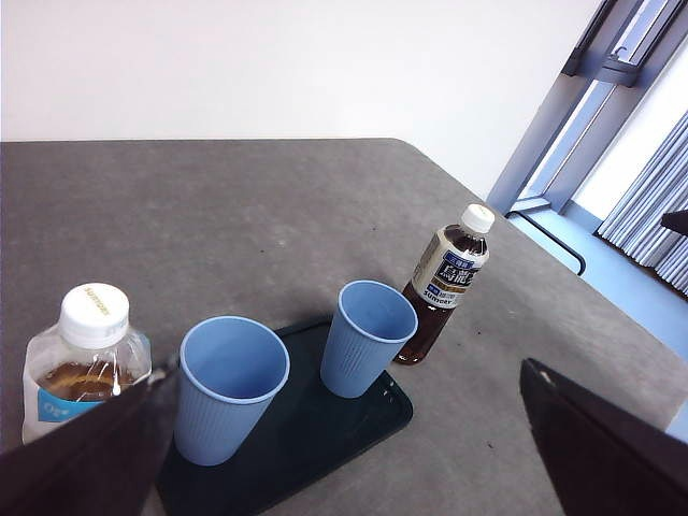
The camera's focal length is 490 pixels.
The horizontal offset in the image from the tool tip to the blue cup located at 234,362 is 10.3 centimetres to the left.
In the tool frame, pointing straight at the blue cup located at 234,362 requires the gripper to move down.
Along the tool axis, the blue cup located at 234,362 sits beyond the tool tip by 26.1 centimetres.
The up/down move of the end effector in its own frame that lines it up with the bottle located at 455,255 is 10.4 centimetres down.
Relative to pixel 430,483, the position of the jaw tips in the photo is higher.
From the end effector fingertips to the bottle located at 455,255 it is 40.2 centimetres.
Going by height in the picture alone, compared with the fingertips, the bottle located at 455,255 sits higher.
